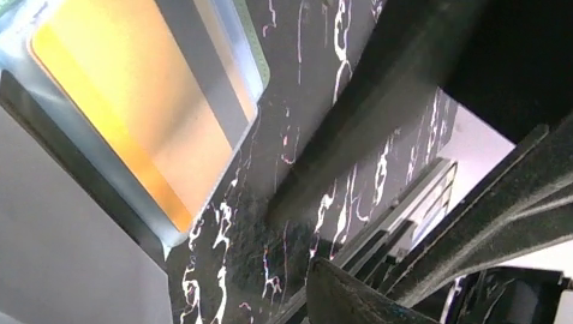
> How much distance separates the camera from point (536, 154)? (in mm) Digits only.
116
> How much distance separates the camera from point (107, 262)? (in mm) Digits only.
125
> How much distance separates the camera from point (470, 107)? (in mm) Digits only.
177
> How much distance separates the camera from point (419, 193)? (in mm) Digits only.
577
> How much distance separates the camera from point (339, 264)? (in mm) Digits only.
376
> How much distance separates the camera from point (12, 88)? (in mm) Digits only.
104
